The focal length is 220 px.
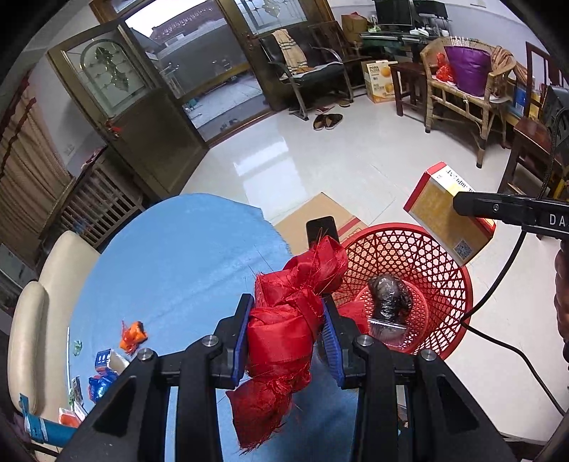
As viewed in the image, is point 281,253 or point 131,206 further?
point 131,206

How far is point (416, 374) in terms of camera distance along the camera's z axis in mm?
59

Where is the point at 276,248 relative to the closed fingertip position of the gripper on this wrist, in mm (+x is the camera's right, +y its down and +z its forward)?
(-10, -28, 205)

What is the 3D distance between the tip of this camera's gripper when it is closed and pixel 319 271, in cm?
3.6

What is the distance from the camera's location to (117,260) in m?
0.529

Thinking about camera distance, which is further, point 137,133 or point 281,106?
point 281,106

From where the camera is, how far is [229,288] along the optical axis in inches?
12.45

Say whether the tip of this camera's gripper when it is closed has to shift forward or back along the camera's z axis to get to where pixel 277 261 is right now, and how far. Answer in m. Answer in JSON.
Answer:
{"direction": "forward", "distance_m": 0.188}

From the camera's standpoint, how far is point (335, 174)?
4.310 feet

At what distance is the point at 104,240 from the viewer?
1.855 meters

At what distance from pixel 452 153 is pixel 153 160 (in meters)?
2.395

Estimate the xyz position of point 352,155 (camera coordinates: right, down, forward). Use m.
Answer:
(0.473, -0.612, 1.365)

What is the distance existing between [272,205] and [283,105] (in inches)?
64.78

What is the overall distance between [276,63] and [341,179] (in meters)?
1.415

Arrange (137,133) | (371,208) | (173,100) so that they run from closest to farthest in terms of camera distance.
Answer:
(371,208) < (137,133) < (173,100)

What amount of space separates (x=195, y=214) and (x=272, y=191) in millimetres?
1019

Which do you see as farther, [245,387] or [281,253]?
[281,253]

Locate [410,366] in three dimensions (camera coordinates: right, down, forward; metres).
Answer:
(0.050, 0.048, 0.065)

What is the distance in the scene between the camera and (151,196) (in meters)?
1.827

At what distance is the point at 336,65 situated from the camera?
1.457 metres

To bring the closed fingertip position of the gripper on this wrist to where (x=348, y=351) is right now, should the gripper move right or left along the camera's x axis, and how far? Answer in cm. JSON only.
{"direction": "right", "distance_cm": 2.5}

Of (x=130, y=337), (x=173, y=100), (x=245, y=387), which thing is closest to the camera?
(x=245, y=387)

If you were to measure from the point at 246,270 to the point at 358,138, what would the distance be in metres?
1.543

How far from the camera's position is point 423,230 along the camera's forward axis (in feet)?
0.964

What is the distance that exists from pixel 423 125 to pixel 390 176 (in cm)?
75.2

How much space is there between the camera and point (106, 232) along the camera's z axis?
179.5cm

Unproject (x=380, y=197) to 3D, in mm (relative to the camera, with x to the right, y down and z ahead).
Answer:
(531, -257, 1095)
